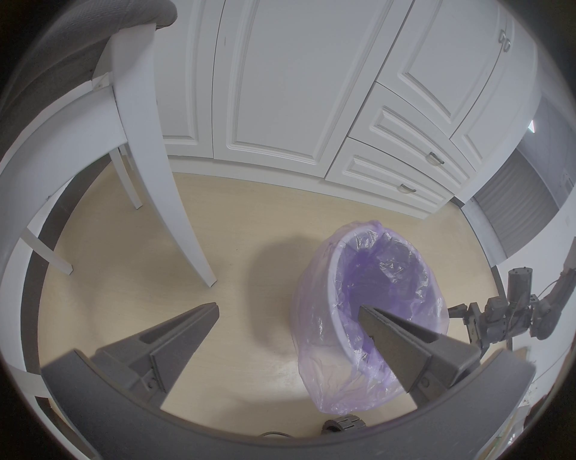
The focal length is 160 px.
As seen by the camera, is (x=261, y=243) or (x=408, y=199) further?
(x=408, y=199)

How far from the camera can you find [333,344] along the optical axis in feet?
0.444

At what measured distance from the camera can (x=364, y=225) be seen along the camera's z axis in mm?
232

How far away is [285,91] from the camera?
0.314 metres

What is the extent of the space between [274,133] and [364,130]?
27.7cm

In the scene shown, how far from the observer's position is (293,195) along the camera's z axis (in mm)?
592

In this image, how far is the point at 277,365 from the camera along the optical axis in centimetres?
27.7

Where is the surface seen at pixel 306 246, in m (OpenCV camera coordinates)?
(0.057, 0.050, 0.479)

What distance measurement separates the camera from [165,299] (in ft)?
0.942

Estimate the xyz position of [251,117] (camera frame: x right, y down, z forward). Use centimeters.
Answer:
(-10.2, -31.6, 36.9)

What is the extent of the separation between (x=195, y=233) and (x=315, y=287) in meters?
0.375

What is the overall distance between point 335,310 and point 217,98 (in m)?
0.519

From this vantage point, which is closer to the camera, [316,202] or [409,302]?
[409,302]

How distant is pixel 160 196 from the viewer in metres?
0.108

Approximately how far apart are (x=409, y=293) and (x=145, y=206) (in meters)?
0.731

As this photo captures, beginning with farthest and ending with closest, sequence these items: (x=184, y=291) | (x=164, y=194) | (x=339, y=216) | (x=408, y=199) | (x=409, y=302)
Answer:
1. (x=408, y=199)
2. (x=339, y=216)
3. (x=184, y=291)
4. (x=409, y=302)
5. (x=164, y=194)

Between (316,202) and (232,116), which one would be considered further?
(316,202)

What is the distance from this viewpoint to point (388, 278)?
248mm

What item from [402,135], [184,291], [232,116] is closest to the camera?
[184,291]

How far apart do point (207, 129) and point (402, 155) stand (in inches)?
26.05

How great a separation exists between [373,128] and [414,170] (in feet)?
0.950

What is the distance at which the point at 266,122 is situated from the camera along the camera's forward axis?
38.4 cm

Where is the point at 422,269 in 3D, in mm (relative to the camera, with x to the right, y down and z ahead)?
(235, 69, 214)
